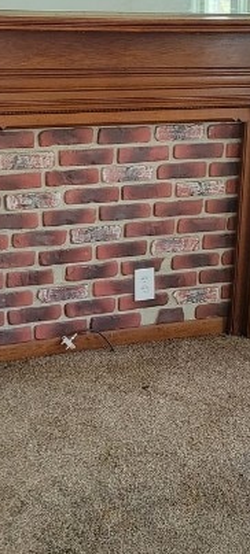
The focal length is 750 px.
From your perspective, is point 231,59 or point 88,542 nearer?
point 88,542

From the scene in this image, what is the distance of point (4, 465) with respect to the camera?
1998mm

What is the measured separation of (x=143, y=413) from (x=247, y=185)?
0.91 m

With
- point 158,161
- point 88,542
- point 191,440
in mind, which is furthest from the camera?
point 158,161

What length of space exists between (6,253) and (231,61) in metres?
0.98

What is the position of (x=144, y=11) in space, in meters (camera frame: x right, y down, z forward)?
(0.06, -0.85, 2.34)

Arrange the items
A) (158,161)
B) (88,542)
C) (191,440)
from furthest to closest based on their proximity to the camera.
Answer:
(158,161)
(191,440)
(88,542)

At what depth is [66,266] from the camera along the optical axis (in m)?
2.56

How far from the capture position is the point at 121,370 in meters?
2.51

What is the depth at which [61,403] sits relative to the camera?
2.30 metres

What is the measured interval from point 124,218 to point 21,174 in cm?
40

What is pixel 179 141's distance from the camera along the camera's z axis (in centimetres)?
256

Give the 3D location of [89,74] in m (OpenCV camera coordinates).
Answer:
(-0.11, -0.63, 2.30)

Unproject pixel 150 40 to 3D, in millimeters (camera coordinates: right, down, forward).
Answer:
(81, -750, 2319)

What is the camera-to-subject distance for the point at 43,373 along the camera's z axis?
97.8 inches

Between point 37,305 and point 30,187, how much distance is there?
1.35ft

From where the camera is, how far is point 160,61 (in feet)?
7.76

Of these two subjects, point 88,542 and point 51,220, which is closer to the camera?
point 88,542

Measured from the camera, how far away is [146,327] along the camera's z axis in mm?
2720

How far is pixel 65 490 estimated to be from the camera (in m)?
1.91

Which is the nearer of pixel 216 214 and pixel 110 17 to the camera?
pixel 110 17

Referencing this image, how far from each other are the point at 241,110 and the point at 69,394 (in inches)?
43.9

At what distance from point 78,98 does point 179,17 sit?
0.40 meters
